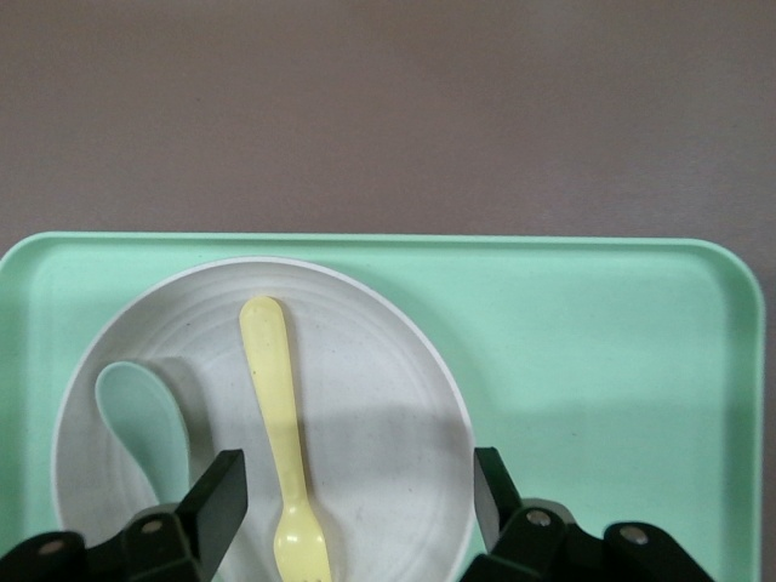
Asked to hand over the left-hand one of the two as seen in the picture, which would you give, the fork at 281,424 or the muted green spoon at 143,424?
the muted green spoon
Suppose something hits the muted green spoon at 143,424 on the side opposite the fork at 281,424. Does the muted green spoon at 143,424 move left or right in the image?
right
